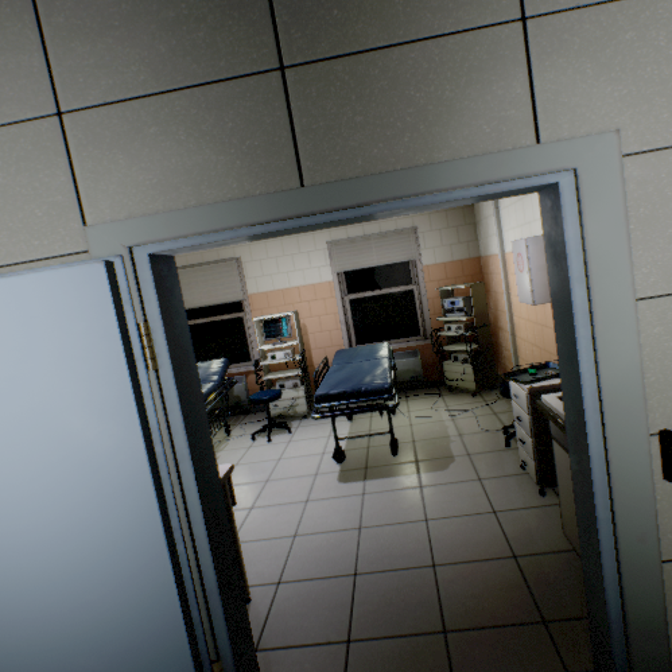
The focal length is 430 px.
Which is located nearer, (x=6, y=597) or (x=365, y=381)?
(x=6, y=597)

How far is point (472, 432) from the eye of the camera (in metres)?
4.61

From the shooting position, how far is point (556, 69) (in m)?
1.35

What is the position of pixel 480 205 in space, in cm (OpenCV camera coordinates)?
(199, -180, 574)

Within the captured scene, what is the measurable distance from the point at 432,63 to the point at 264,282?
5451 mm

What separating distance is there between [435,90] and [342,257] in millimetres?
4999

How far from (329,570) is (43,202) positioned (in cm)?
259

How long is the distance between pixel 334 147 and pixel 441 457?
135 inches

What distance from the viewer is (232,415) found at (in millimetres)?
7023

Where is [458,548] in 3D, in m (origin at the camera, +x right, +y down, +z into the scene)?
(0.81, 1.39, 2.83)

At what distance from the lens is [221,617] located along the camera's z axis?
1.79 meters

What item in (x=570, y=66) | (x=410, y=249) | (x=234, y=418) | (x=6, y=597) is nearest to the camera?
(x=570, y=66)

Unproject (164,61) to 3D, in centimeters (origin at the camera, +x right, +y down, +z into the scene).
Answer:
(-59, -95, 150)

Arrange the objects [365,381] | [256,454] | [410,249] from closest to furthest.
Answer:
[365,381], [256,454], [410,249]

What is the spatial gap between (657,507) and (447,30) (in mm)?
1829

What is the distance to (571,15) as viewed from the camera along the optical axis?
1.32m

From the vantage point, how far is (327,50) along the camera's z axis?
4.68ft

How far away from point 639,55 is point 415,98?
733 mm

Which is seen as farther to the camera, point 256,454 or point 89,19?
point 256,454

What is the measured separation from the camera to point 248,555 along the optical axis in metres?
3.23

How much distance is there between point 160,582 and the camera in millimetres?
1679

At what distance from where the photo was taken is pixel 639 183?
137 cm
